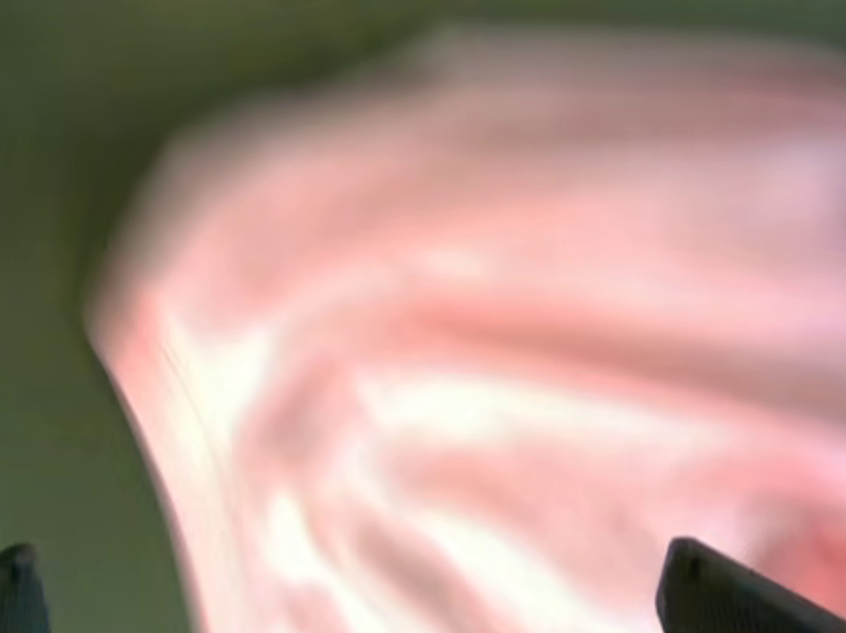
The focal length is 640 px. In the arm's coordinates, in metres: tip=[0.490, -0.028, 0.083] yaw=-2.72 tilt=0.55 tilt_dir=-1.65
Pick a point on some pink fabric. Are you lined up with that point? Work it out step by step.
Pink fabric: pixel (527, 324)
Where the gripper would land: (266, 472)
Gap right in the image ≈ 0.086 m
Gap up in the image ≈ 0.046 m
Image right, in the arm's axes = (cos(yaw), sin(yaw)) = (cos(-2.72), sin(-2.72)) = (-0.912, -0.409)
Image up, in the arm's axes = (-sin(yaw), cos(yaw)) = (0.409, -0.912)
Move = gap right × image right + gap up × image up = 0.086 × (-0.912, -0.409) + 0.046 × (0.409, -0.912) = (-0.060, -0.077) m
New position = tip + move = (0.490, -0.028) + (-0.060, -0.077) = (0.430, -0.105) m
Distance to move = √((-0.060)² + (-0.077)²) = 0.098 m
Lined up (within 0.02 m)? 0.098 ≥ 0.02, so no
